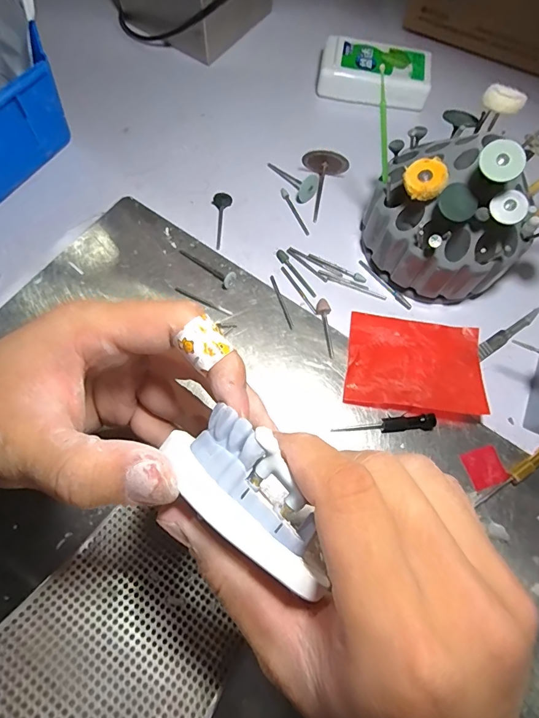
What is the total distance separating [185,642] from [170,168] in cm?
31.5

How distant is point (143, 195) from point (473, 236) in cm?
23.0

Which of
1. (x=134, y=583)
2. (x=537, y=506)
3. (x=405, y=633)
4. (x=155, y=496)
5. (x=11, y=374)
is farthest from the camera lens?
(x=537, y=506)

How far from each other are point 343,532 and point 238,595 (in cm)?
4.4

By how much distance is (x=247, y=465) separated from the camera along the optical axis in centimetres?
13.5

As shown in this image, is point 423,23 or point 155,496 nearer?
point 155,496

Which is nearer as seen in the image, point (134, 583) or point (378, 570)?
point (378, 570)

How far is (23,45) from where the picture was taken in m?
0.258

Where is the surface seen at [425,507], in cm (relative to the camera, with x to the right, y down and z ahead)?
(4.8, 4.6, 12.5)

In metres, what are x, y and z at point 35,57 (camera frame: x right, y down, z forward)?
(-0.149, -0.191, 0.256)

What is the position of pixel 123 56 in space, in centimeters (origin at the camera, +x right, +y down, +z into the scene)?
(-12.5, -26.0, 34.5)

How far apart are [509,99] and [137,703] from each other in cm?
34.5

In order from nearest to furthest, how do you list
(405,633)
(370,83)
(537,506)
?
1. (405,633)
2. (537,506)
3. (370,83)

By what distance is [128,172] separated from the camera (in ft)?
1.014

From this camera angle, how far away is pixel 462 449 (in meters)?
0.247

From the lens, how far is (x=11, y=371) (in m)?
0.149

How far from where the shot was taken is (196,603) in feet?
0.669

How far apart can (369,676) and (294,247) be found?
0.825 ft

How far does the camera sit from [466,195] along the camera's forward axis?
0.717ft

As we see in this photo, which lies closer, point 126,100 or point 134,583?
point 134,583

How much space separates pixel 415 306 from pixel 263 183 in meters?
0.150

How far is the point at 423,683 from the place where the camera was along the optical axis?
0.312ft

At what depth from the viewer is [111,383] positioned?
190 mm
